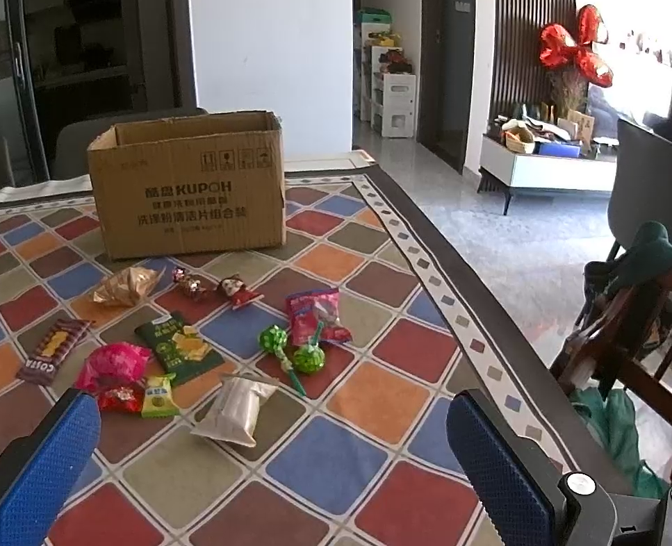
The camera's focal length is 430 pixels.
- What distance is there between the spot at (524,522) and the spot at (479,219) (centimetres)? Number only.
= 245.3
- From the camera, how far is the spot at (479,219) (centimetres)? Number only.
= 236.5
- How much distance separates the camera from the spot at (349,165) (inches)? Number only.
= 32.7
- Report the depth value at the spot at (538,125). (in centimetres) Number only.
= 224.7
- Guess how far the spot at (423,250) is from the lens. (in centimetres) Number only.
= 54.9
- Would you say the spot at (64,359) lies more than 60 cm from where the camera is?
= no
